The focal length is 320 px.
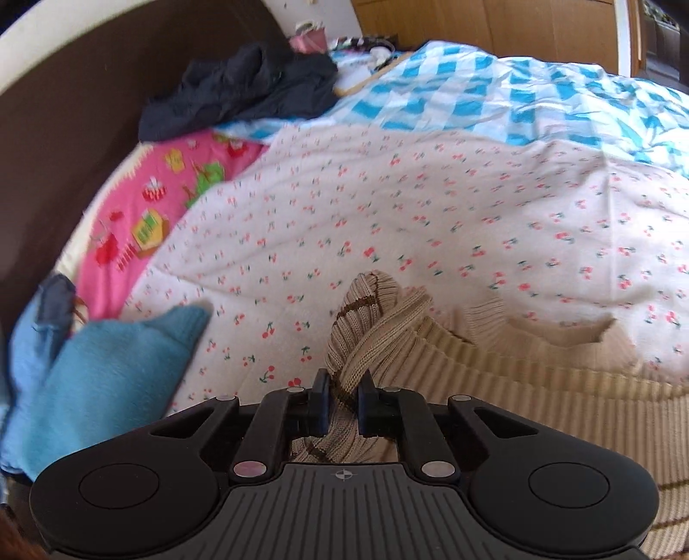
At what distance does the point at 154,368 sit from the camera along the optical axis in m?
0.288

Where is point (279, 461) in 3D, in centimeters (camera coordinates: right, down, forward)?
(-1.4, 3.5, 6.1)

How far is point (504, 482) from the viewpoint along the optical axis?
0.050m

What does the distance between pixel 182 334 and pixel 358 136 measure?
0.412 meters

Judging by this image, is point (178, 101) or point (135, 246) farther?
point (178, 101)

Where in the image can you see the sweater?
[538, 388]

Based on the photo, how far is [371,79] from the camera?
73.2cm

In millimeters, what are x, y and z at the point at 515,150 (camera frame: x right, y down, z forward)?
(245, -212, 382)

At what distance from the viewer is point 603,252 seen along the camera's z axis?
0.236 m

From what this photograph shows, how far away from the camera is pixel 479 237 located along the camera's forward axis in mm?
295

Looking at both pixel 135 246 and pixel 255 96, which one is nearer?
pixel 135 246

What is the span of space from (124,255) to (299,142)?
0.367m

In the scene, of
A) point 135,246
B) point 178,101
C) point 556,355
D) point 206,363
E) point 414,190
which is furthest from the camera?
point 178,101

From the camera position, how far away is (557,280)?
0.796 feet

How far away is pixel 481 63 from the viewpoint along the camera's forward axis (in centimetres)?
61.1

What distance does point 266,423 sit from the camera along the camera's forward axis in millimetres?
72

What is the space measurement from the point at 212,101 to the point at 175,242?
0.314 metres

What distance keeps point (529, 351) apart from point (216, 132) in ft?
2.243
